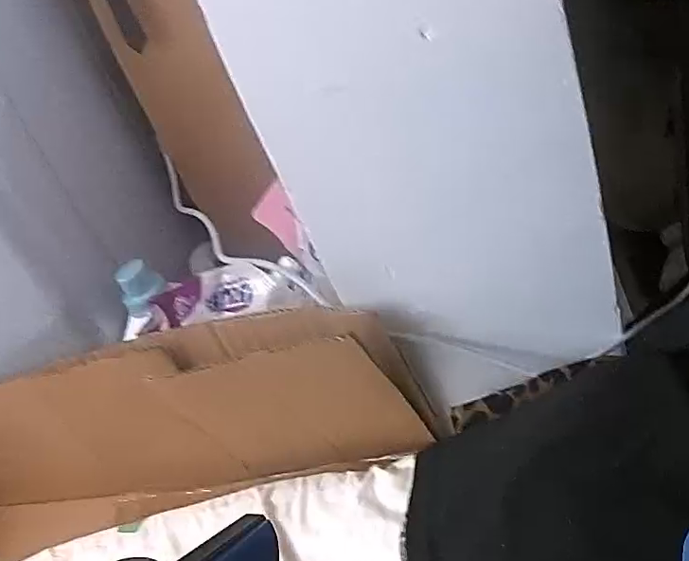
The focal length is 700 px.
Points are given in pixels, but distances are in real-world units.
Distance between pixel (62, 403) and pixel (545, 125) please around 62.2 centimeters
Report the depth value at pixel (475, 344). around 66.9 centimeters
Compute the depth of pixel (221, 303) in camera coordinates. around 73.4 centimeters
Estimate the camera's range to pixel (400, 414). around 69.1 centimeters
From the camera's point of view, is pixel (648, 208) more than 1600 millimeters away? no
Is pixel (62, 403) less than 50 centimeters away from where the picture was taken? no
